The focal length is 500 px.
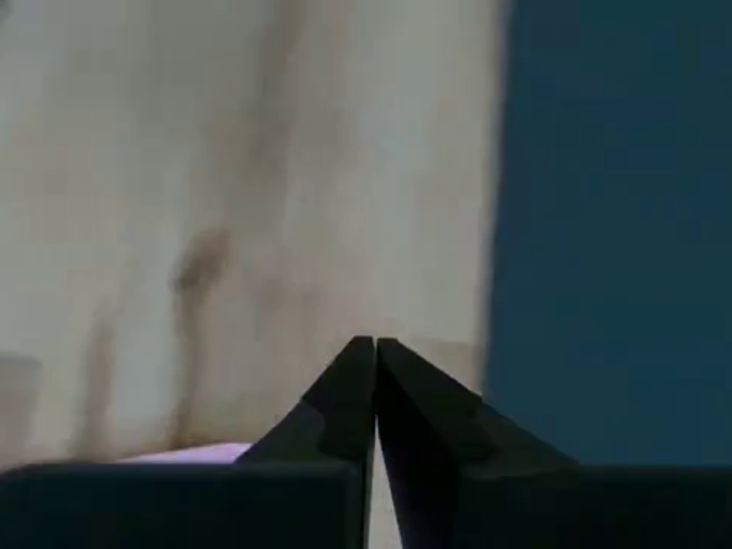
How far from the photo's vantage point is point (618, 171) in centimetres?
20.7

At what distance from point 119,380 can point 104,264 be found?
0.044 metres

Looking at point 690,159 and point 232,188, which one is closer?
point 232,188

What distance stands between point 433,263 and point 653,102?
0.378 feet

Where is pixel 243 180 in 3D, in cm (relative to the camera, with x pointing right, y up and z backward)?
(-4.8, 3.7, -19.0)

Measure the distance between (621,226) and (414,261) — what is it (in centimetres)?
8.6

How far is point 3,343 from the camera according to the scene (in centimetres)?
17.4

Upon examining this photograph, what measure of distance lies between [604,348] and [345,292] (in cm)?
10.5

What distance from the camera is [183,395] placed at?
0.592 feet

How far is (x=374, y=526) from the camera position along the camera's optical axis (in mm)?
184

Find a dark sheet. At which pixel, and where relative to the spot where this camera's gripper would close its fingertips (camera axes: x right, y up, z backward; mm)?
(656,229), offset (114, 37, -97)

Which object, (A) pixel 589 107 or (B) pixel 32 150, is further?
(A) pixel 589 107

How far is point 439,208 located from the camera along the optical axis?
19.8 centimetres

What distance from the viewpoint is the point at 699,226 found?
20.9 cm

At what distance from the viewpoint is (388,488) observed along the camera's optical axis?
18.6cm

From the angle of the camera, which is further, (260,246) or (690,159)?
(690,159)

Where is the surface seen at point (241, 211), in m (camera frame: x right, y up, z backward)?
(-0.049, 0.025, -0.189)

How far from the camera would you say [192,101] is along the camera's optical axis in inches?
7.52
